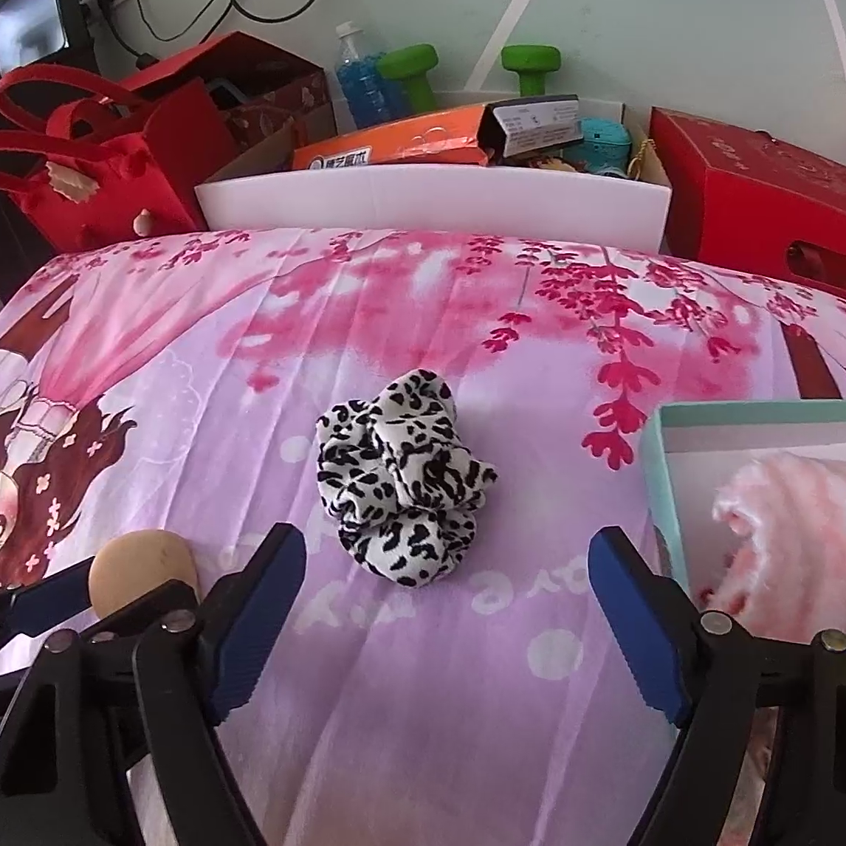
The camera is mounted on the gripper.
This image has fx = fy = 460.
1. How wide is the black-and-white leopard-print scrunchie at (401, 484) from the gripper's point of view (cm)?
My estimate is 5.3 cm.
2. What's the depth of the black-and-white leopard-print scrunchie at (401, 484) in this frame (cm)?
Roughly 13.2 cm from the viewpoint.
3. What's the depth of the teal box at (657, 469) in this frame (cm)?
The depth is 14.8 cm.
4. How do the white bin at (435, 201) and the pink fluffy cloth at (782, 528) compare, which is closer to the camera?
Should be the pink fluffy cloth.
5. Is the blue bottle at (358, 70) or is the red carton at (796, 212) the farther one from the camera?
The blue bottle lies farther out.
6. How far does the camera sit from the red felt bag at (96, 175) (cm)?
Close to 31.2 cm.
